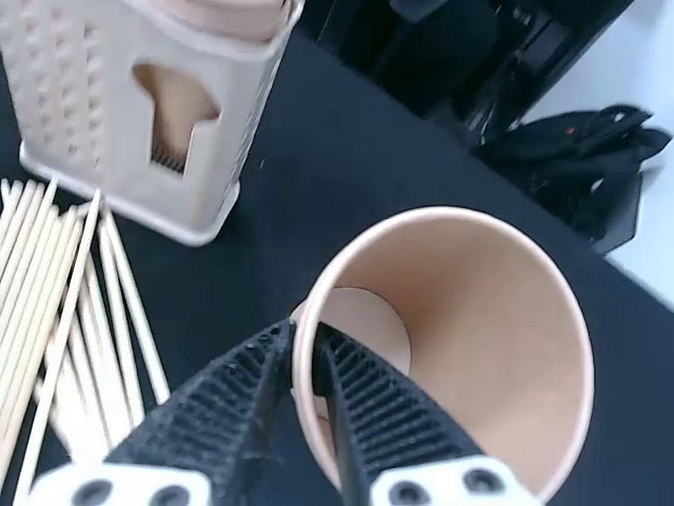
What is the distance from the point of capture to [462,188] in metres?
0.431

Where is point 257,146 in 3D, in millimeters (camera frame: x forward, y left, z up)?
(382, 59, 80)

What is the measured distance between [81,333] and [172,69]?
0.162m

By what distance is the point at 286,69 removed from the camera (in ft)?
1.404

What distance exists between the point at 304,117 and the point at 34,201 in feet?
0.699

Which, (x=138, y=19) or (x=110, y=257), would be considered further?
(x=110, y=257)

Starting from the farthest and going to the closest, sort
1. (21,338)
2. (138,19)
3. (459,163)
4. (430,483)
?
(459,163)
(21,338)
(138,19)
(430,483)

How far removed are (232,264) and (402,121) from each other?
0.218 meters

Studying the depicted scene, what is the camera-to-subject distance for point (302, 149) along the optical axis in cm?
39.5

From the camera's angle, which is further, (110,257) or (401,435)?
(110,257)

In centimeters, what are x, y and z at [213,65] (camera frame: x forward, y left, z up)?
(22.6, 5.5, 8.5)

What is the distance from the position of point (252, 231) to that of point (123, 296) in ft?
0.314

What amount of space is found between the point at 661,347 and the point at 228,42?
42.9cm

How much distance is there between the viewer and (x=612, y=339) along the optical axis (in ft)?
1.325

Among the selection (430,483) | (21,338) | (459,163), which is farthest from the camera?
(459,163)

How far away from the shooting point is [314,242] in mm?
359

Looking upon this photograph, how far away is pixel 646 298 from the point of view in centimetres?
43.8

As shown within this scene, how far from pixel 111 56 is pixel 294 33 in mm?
251

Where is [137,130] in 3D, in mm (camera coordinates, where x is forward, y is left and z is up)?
(275, 111, 66)

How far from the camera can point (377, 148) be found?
42.1cm

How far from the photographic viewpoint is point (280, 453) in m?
0.288

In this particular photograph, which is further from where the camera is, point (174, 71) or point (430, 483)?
point (174, 71)

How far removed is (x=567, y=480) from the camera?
336 mm
